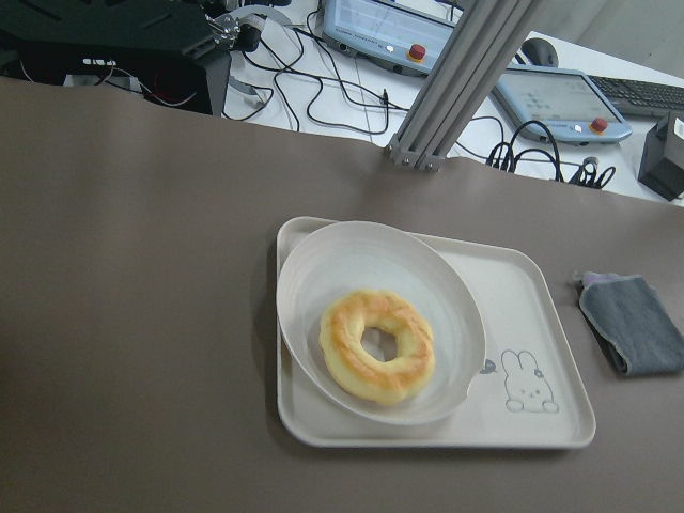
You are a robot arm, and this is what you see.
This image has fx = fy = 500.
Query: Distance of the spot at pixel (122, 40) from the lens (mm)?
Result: Looks like 574mm.
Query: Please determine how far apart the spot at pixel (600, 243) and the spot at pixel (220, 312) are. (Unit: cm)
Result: Roughly 51.3cm in a straight line.
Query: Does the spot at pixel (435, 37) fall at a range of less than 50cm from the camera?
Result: no
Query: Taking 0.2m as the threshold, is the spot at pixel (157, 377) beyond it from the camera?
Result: yes
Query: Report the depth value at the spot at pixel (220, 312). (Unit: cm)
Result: Roughly 41.9cm.
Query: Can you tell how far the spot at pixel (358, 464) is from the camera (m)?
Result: About 0.384m.
